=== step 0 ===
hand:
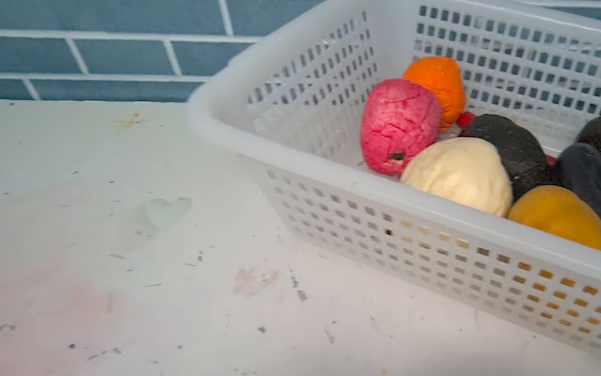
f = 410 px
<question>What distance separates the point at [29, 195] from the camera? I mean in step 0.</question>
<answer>Estimated at 39.4 centimeters.</answer>
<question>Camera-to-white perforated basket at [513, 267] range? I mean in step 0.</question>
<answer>Estimated at 18.7 centimeters.</answer>
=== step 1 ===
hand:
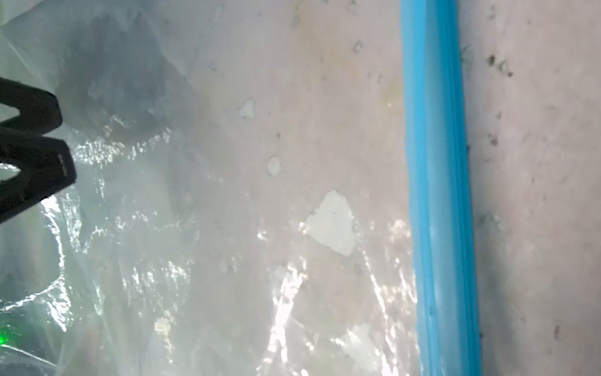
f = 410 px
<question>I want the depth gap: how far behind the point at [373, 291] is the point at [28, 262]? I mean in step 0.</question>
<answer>The point at [28, 262] sits 6.3 centimeters further back.</answer>
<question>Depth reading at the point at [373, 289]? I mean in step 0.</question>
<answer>Maybe 27.6 centimeters.</answer>
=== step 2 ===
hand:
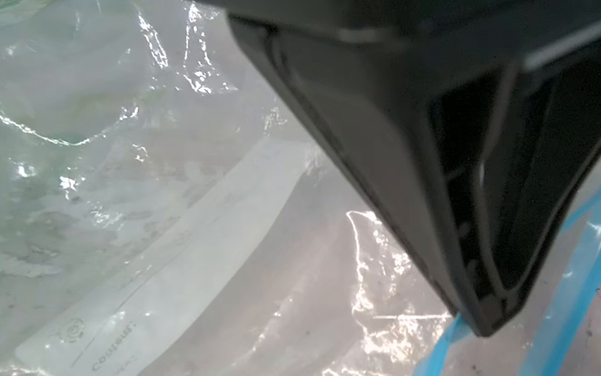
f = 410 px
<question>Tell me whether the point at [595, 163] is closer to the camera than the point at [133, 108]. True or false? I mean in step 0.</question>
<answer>true</answer>
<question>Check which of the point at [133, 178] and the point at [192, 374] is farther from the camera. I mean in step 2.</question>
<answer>The point at [133, 178] is the farther one.</answer>
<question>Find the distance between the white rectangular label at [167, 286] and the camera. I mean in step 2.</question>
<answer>21.4 centimeters from the camera.</answer>
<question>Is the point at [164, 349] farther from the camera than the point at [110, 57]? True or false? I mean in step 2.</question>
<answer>false</answer>
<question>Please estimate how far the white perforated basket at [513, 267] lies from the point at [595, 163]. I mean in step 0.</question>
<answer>Close to 13.2 centimeters.</answer>
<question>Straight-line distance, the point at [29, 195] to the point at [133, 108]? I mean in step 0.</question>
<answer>Close to 12.8 centimeters.</answer>
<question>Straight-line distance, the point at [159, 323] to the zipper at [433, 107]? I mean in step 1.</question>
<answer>About 17.5 centimeters apart.</answer>
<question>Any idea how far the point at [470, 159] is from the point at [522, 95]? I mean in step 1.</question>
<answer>1.7 centimeters or so.</answer>
